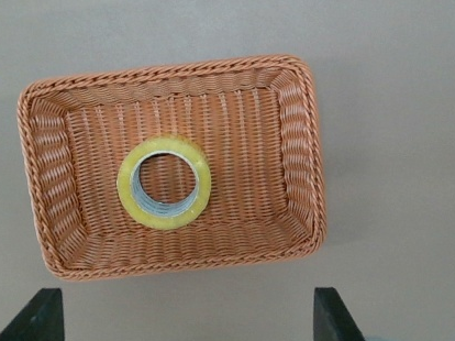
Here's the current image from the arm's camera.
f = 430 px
<question>From the wrist camera view, can you tell which is longer in reality, the tape or the brown basket seen at column 248, row 110?</question>
<answer>the brown basket</answer>
<question>In the wrist camera image, does the brown basket seen at column 248, row 110 need to be moved right or left to be at the tape?</question>
<answer>left</answer>
